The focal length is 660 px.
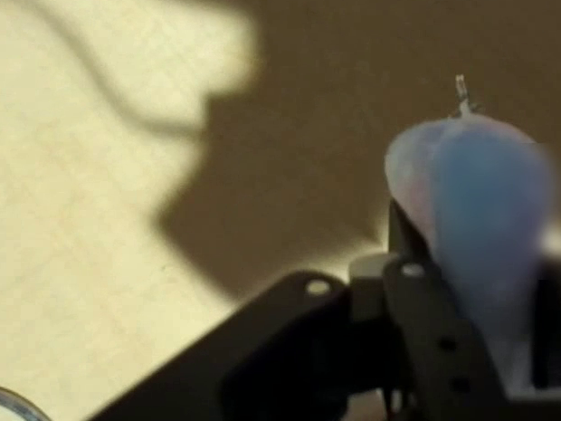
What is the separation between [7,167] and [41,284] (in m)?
0.078

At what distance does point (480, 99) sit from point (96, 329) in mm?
276

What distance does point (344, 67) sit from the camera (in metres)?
0.351

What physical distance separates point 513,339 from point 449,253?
0.022m

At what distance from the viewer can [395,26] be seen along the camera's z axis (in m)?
0.337

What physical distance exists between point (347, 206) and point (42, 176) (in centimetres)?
19.3

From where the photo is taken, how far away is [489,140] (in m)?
0.147

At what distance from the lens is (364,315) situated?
122 mm

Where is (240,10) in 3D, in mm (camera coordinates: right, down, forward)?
(-22, -110, 360)

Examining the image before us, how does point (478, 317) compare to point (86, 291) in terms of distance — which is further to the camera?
point (86, 291)

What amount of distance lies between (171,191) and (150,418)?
0.314 metres

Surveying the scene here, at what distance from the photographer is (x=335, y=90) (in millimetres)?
355

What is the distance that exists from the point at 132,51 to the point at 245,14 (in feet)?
0.237

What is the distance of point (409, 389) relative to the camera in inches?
3.62

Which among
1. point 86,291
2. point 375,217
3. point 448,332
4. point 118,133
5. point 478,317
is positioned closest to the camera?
point 448,332

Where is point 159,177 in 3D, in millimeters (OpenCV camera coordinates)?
(-71, -20, 400)

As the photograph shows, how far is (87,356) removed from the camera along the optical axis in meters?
0.443

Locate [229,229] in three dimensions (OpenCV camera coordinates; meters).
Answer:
(-0.030, 0.011, 0.394)

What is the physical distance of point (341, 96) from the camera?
355 millimetres

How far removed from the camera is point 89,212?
0.420m

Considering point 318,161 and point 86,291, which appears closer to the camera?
point 318,161

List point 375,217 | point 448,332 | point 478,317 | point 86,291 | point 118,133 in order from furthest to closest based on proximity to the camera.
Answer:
point 86,291
point 118,133
point 375,217
point 478,317
point 448,332

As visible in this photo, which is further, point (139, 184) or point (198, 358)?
point (139, 184)
